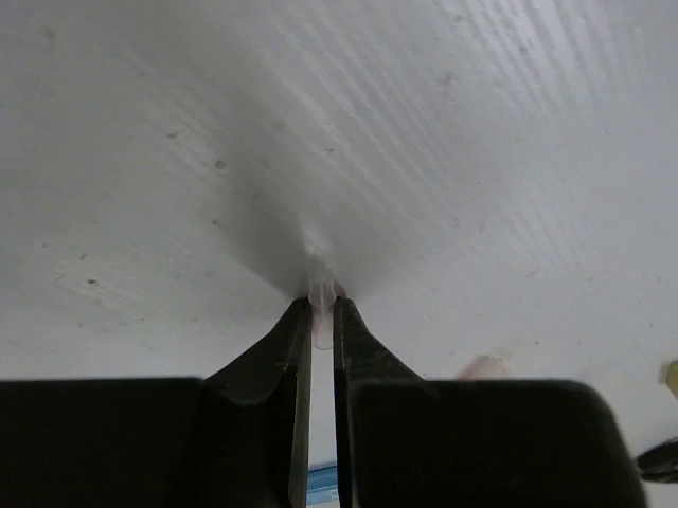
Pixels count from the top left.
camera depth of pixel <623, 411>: 230 millimetres
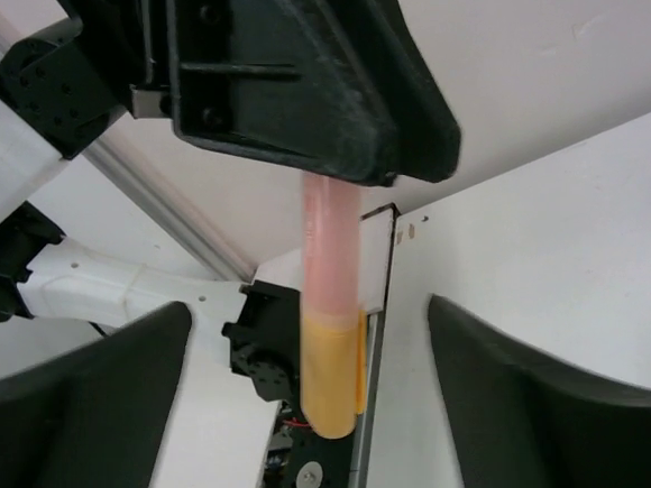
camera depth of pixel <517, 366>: 85 millimetres
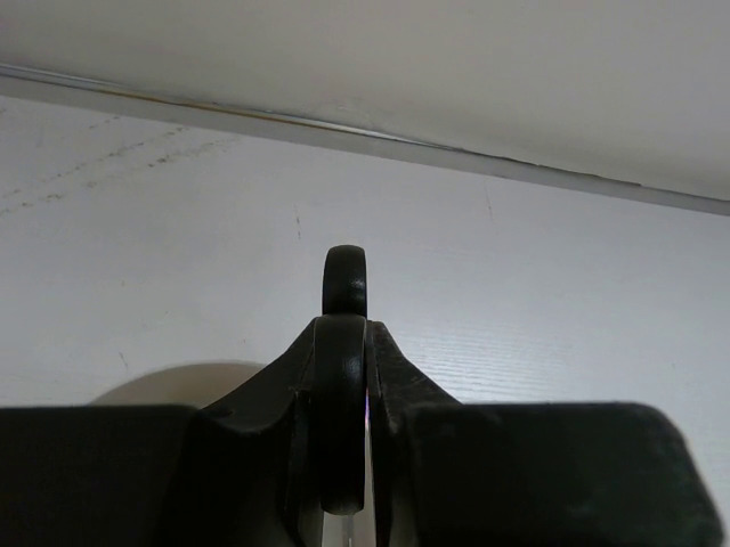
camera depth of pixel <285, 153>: 317 millimetres
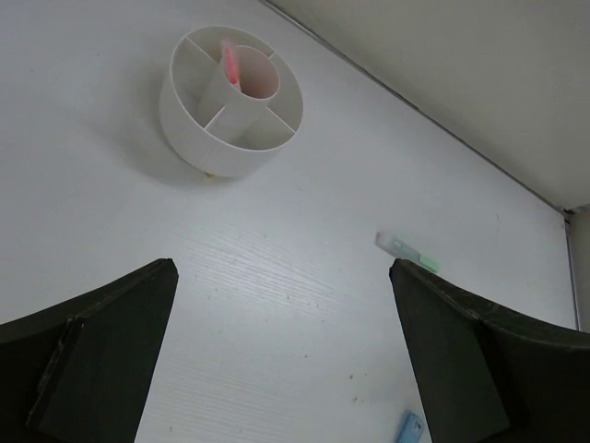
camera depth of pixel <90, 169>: 368 millimetres
